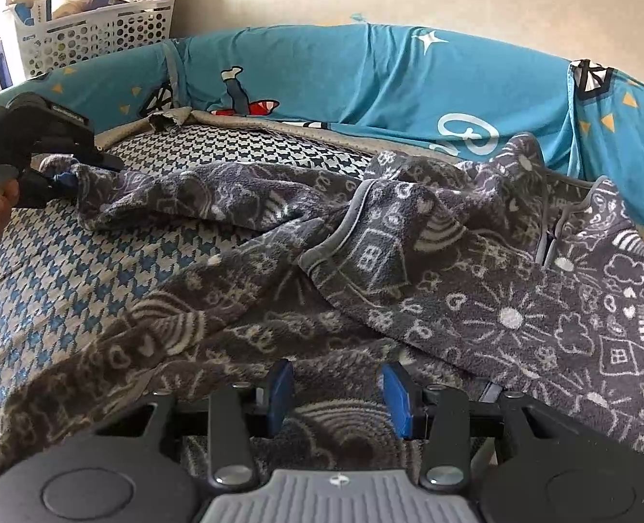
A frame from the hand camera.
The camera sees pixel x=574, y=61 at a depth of 0.293 meters.
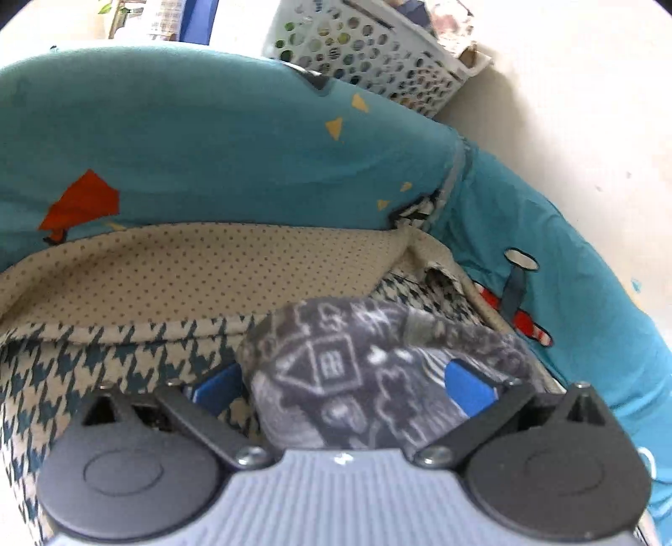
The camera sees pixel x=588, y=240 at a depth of 0.387 meters.
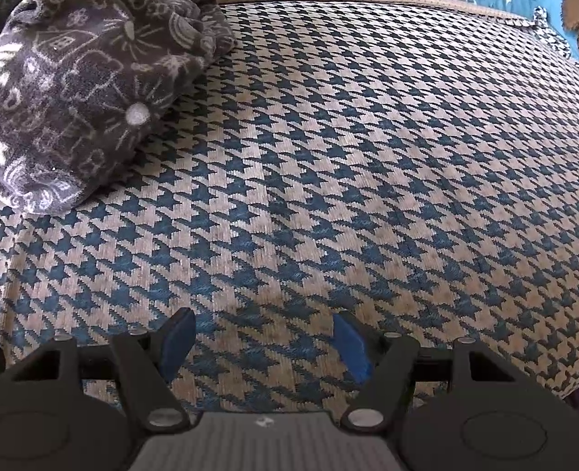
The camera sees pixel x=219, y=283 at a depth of 0.182 meters.
